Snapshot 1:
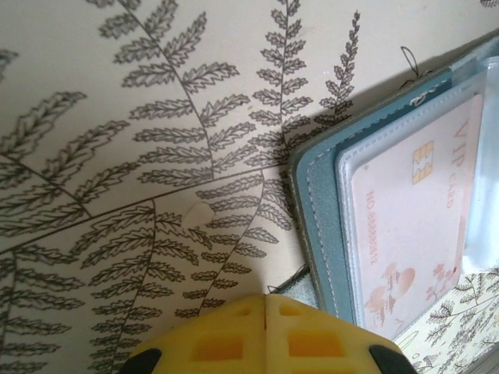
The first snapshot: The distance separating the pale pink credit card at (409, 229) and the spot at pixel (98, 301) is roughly 0.09 metres.
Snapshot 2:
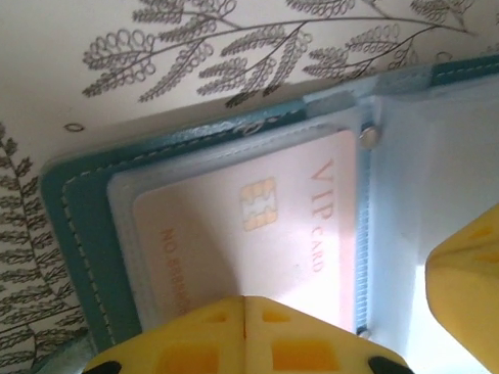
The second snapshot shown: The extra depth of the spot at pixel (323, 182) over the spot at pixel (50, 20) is 0.03 metres.
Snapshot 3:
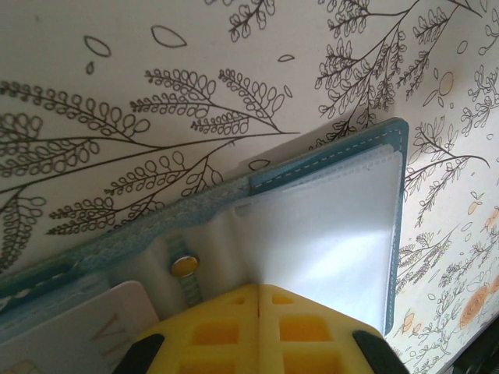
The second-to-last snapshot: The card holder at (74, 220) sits 0.08 metres from the camera.
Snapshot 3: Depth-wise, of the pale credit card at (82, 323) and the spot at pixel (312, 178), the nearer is the pale credit card at (82, 323).
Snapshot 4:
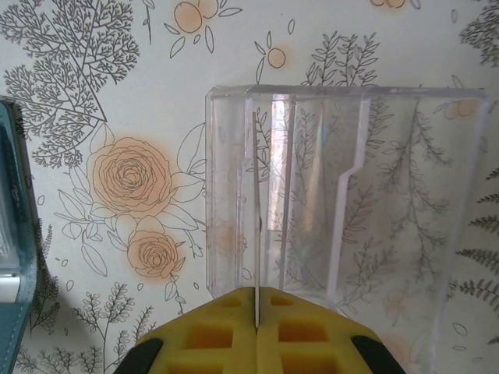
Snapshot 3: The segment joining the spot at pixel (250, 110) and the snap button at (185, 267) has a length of 0.04 metres.
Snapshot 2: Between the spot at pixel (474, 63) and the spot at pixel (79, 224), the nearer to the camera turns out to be the spot at pixel (79, 224).
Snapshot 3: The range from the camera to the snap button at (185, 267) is 0.08 metres.
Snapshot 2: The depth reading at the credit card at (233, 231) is 0.09 metres.
